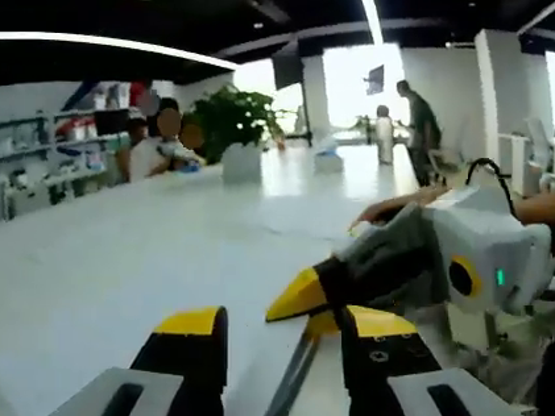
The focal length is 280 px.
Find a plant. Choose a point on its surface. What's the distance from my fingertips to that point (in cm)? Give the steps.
Where the fingertips would meet: pixel (275, 300), depth ≈ 12.4 cm
Plant: pixel (233, 115), depth ≈ 84.5 cm
Forward = object depth − fingertip depth = 84.5 − 12.4 = 72.1 cm
Right of the fingertips ≈ -14.6 cm
Down from the fingertips ≈ -29.3 cm
Distance = √(forward² + right² + down²) = √(72.1² + (-14.6)² + (-29.3)²) = 79.2 cm
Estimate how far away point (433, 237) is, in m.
0.161
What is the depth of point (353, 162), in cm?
113.4
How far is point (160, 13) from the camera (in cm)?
319.4
